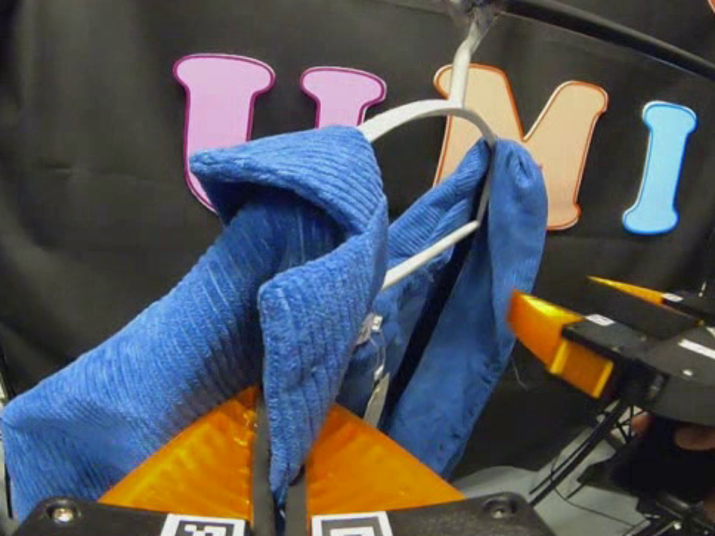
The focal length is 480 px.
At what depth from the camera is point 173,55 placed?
21.67 inches

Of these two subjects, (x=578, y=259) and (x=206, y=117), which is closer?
(x=206, y=117)

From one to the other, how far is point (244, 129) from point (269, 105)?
52 millimetres

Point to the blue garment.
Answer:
(279, 285)

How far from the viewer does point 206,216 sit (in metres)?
0.658

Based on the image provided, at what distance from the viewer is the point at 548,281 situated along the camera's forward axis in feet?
2.669

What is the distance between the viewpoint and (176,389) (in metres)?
0.121

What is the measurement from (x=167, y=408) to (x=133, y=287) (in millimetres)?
631

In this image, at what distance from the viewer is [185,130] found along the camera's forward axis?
1.978ft

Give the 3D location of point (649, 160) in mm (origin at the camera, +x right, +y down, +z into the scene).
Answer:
(546, -185, 729)

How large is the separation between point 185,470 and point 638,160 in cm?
89.1

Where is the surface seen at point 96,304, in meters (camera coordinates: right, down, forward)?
(-0.411, 0.084, 0.677)

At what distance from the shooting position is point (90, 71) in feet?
1.728

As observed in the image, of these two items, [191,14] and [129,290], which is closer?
[191,14]

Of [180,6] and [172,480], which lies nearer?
[172,480]

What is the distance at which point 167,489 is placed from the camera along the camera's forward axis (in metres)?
0.087

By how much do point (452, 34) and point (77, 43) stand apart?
55.5 cm

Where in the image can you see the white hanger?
(399, 118)

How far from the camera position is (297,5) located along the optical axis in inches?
21.75
